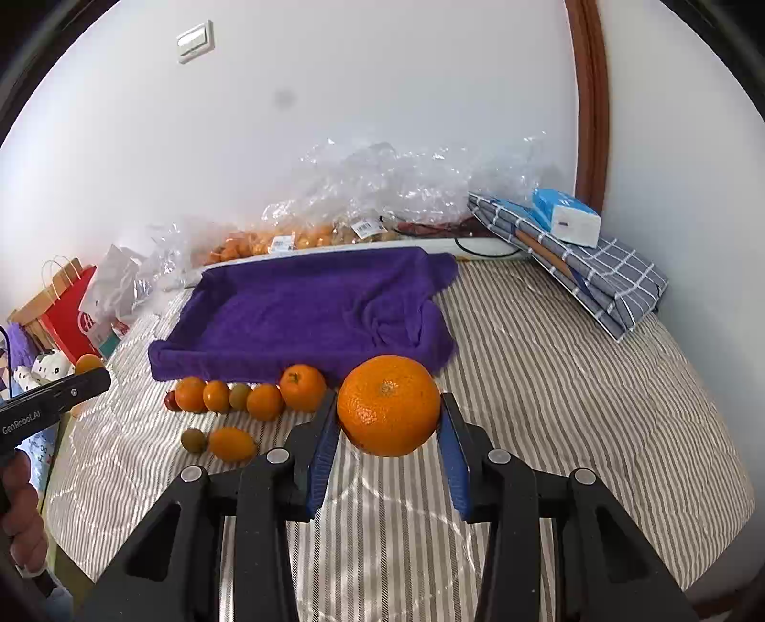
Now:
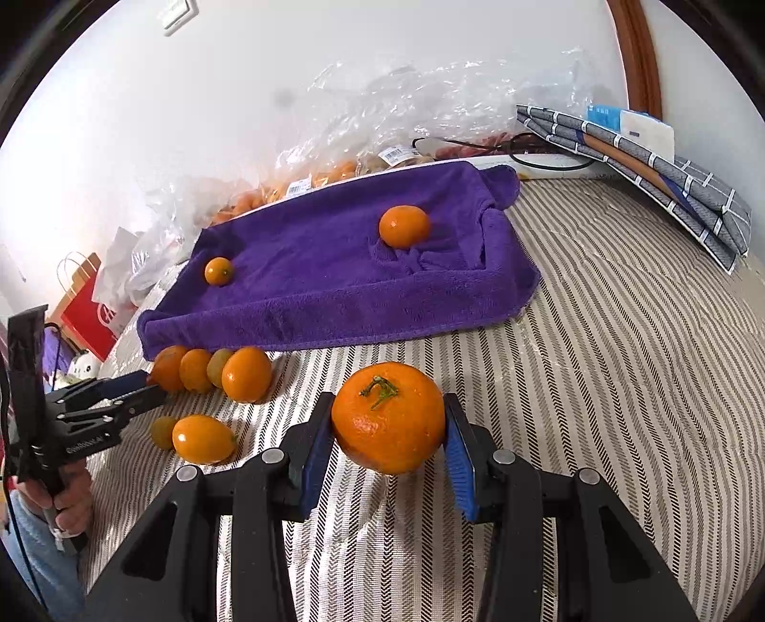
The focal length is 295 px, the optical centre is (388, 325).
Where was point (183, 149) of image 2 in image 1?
[180, 182]
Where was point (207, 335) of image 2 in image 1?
[222, 370]
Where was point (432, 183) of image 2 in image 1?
[391, 265]
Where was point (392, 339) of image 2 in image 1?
hidden
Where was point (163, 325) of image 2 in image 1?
[181, 356]
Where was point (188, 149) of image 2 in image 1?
[184, 183]
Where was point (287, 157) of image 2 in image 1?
[273, 211]
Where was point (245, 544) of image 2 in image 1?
on the gripper
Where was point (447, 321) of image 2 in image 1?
hidden
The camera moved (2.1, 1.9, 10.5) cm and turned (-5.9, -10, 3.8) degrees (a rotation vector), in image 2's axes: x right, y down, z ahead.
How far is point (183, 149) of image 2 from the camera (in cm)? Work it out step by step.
Same point in image 1: (180, 182)
Lens distortion: too large to triangulate
Depth by eye ≈ 41.5 cm
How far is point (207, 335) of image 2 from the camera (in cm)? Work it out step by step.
Same point in image 1: (222, 370)
Lens distortion: too large to triangulate
Depth by eye ≈ 20.1 cm
